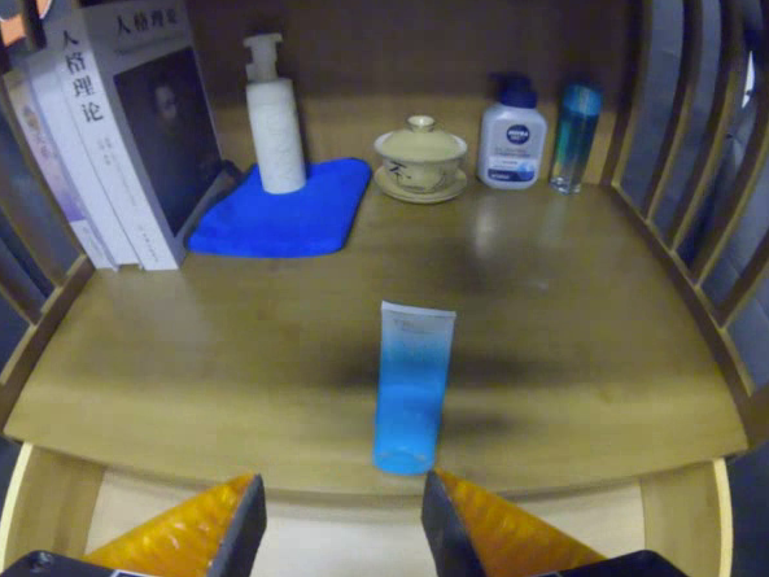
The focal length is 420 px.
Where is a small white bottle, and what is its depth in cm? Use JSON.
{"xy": [511, 123], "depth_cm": 32.4}
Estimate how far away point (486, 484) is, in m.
0.192
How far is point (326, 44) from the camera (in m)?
0.297
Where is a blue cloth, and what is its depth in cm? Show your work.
Location: (263, 223)
Edges: (201, 218), (358, 204)
Span in the image = sqrt((358 - 201)**2 + (218 - 204)**2) = 158 px
Physical span ~ 13.7 cm
Depth = focal length * physical span / span in the image = 420 * 13.7 / 158 = 36.4 cm
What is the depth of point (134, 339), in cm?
27.6
